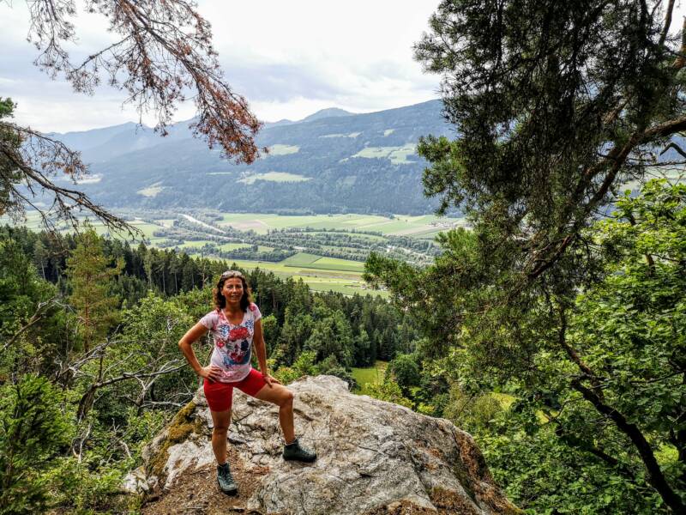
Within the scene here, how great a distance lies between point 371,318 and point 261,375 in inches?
2960

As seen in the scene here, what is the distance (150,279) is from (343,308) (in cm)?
3679

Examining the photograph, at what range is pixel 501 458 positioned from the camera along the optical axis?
8234mm

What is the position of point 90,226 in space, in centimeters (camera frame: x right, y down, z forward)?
(-342, -42, 518)

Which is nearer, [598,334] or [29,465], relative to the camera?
[29,465]

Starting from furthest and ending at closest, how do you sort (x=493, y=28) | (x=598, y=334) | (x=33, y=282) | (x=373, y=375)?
(x=373, y=375) → (x=33, y=282) → (x=598, y=334) → (x=493, y=28)

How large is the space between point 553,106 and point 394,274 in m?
3.60

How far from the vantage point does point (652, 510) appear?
5.50 m

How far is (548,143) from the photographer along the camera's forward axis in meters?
4.07

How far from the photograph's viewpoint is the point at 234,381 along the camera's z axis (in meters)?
3.99

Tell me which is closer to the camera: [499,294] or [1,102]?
[499,294]

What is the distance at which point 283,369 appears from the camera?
2400 centimetres

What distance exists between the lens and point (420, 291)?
6.58m

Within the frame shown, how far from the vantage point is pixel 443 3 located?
12.3ft

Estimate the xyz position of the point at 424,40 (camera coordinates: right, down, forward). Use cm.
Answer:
(90, -239, 421)

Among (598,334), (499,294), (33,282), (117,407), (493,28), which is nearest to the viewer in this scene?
(493,28)

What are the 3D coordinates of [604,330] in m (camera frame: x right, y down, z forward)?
(3.93, 1.09, 5.73)

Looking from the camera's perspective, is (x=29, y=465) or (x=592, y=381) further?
(x=592, y=381)

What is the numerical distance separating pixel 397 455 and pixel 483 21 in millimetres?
4530

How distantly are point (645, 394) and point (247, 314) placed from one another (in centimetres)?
483

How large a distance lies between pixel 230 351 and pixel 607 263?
4926 mm

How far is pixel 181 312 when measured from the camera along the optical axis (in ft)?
52.3

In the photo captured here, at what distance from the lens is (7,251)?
5141 millimetres
